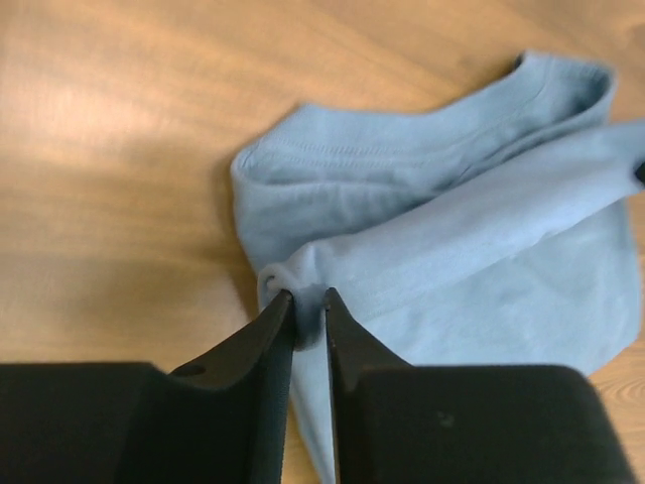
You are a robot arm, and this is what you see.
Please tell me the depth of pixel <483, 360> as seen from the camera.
~24.9 cm

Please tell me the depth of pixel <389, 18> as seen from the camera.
~20.1 cm

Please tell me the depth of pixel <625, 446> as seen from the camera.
~39.0 cm

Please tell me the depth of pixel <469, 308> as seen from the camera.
~23.7 cm

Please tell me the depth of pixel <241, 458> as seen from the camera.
~6.4 cm

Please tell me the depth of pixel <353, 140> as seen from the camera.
~19.9 cm

